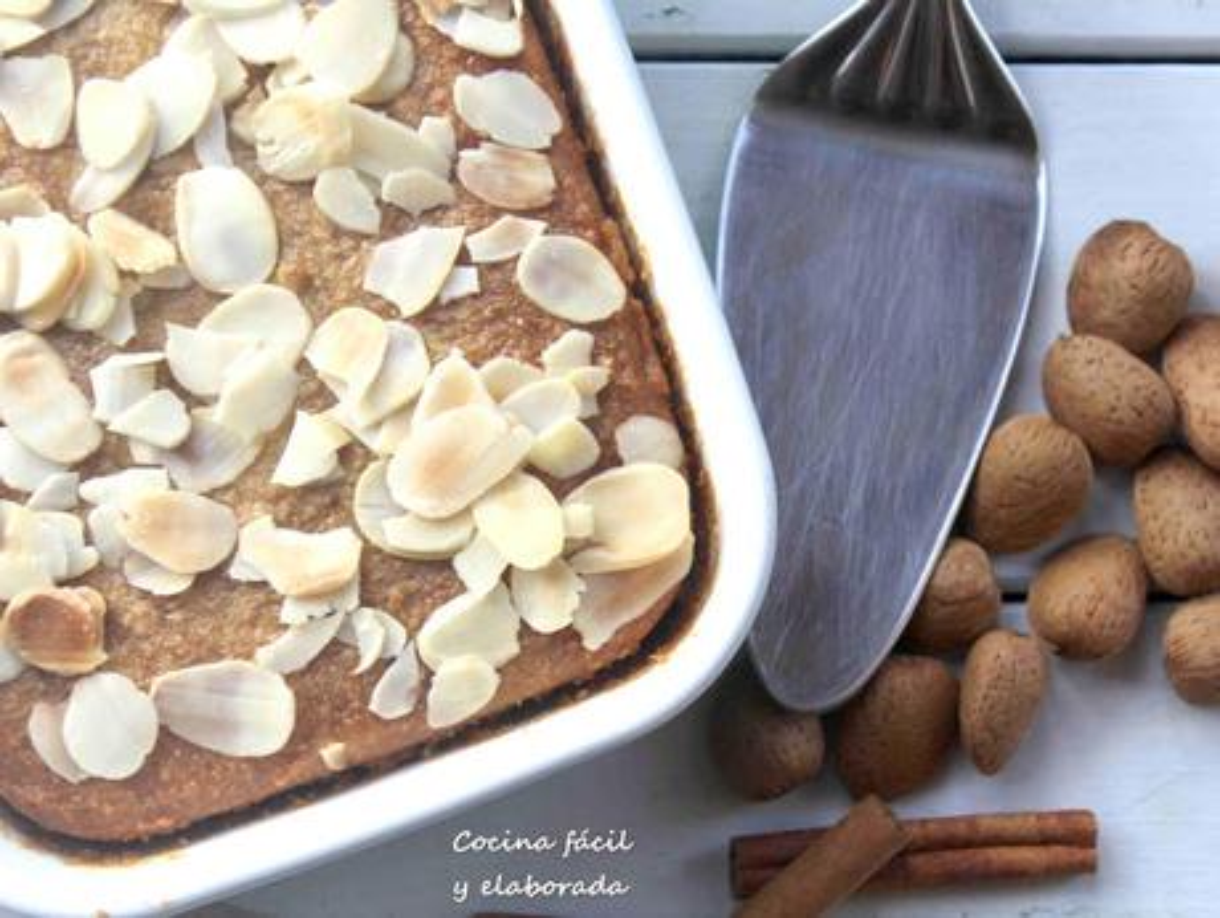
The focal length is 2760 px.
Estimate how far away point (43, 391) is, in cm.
43.3
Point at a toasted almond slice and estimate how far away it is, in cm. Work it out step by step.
Location: (226, 707)
Endpoints: (152, 693), (295, 720)
Span in the image = sqrt((295 - 152)^2 + (720 - 693)^2) = 146 px
Actual span ≈ 2.3 cm
Depth = focal length * actual span / span in the image = 2760 * 2.3 / 146 = 43.5 cm
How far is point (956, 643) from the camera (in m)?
0.50
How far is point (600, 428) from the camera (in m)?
0.44
